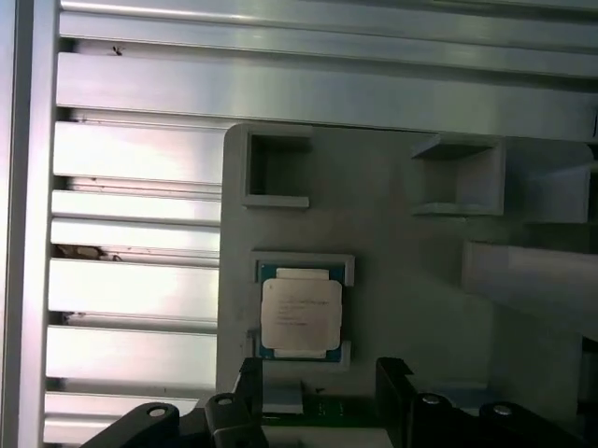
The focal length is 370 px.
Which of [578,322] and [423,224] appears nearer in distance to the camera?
[578,322]

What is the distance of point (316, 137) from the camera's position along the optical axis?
210 millimetres

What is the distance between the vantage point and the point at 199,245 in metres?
0.217

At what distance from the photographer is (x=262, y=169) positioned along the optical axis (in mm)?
203

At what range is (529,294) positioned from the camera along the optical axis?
0.159m

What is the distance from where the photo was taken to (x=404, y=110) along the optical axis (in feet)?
0.711

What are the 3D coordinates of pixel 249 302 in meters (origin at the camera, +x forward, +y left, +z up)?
(0.211, 0.027, -0.042)

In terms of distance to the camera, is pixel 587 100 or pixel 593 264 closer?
pixel 593 264

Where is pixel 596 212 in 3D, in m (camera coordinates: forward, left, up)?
(0.194, -0.159, 0.009)

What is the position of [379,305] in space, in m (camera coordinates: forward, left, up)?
(0.215, -0.048, -0.044)

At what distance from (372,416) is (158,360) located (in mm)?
127

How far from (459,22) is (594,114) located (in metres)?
0.099

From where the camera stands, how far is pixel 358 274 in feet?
0.700

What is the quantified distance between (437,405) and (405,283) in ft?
0.366

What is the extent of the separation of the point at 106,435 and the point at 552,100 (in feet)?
0.886

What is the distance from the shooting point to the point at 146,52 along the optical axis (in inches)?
8.45

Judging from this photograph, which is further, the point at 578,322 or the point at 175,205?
the point at 175,205

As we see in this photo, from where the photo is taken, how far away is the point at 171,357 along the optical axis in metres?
0.219

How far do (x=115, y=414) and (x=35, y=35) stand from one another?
0.743 ft

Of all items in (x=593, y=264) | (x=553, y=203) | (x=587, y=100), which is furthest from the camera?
(x=587, y=100)

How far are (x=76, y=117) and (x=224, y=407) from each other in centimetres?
19.4

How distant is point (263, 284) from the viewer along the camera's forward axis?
19.8 cm

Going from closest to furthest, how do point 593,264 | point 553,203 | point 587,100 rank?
1. point 593,264
2. point 553,203
3. point 587,100
